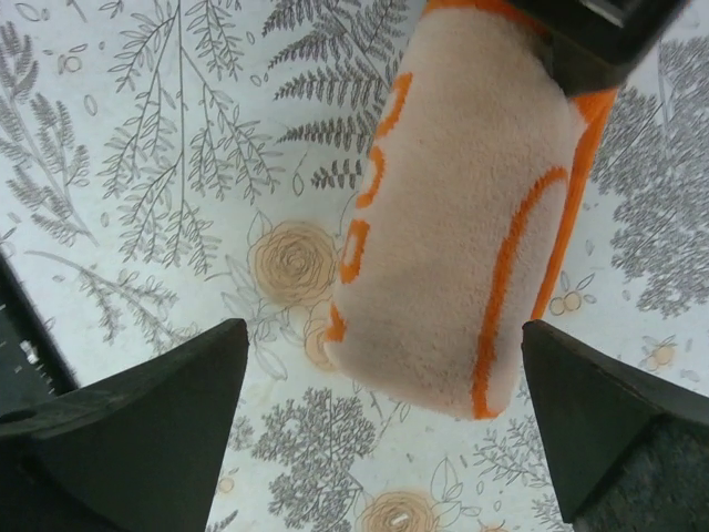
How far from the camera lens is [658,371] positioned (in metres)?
0.239

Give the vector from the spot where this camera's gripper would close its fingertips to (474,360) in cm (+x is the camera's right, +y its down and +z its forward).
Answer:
(3.1, 1.3, 1.0)

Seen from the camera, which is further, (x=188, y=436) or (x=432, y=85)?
(x=432, y=85)

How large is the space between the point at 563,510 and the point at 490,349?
0.056 m

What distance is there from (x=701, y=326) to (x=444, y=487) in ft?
0.517

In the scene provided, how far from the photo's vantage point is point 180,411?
0.104m

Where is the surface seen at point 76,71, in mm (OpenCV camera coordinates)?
(-113, -79, 203)

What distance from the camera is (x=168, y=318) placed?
0.223 m

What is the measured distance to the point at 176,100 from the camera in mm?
206

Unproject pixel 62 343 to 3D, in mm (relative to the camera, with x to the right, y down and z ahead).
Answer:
(-131, 35, 223)

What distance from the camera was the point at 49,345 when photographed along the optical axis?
0.224m

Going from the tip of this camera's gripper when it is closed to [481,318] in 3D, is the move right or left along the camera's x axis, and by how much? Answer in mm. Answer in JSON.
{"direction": "right", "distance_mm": 32}

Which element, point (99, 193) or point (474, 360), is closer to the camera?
point (474, 360)

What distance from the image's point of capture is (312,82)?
20.7 centimetres

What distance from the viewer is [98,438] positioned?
7.6cm

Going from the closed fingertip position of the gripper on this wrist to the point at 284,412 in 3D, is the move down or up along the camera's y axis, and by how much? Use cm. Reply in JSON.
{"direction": "down", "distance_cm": 5.2}

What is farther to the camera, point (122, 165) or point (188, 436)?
point (122, 165)

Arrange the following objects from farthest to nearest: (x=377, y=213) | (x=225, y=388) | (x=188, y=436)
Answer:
(x=377, y=213) → (x=225, y=388) → (x=188, y=436)

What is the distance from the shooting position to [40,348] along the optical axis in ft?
0.732

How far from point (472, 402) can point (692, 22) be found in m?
0.199

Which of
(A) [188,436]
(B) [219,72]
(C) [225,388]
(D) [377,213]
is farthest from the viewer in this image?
(B) [219,72]

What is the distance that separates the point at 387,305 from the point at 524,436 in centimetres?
13.5

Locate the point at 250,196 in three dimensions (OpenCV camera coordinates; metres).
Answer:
(-0.045, -0.030, 0.214)

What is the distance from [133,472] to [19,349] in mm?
175

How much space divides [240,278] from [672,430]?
18.3 cm

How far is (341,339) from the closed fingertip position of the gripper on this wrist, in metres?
0.025

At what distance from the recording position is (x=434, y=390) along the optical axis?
0.164 meters
